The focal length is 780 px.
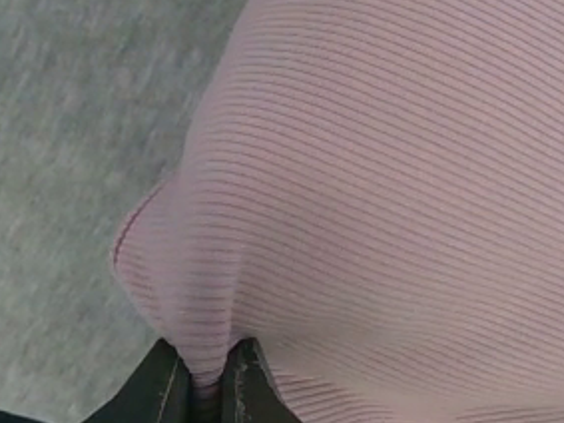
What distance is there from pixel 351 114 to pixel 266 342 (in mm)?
48

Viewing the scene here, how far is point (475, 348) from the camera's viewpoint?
176 millimetres

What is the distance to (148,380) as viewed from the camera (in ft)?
0.369

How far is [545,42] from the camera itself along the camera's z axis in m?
0.162

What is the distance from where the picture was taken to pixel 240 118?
0.144 metres

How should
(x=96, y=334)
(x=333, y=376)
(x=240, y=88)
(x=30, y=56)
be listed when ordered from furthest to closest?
(x=96, y=334)
(x=30, y=56)
(x=333, y=376)
(x=240, y=88)

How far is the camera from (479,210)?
0.545 feet

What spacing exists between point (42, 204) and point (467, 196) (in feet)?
0.384

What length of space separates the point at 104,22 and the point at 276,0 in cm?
6.0

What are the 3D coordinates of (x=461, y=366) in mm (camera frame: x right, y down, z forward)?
(41, 35, 178)

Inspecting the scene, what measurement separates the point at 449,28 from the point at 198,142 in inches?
2.17

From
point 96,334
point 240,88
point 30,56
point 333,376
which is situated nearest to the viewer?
point 240,88

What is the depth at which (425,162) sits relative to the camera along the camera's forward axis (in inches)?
6.25

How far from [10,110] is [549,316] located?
14.2 centimetres

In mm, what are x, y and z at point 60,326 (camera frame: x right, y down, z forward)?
(-67, 35, 233)

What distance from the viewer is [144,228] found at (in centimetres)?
14.5

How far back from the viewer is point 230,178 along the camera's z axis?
141 mm

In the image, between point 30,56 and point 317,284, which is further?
point 30,56

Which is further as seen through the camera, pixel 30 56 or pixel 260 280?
pixel 30 56

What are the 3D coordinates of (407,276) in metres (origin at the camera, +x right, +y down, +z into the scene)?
(0.026, 0.013, 0.163)

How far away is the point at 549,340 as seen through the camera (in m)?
0.182

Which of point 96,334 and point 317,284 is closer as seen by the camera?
point 317,284

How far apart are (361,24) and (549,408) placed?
108 millimetres
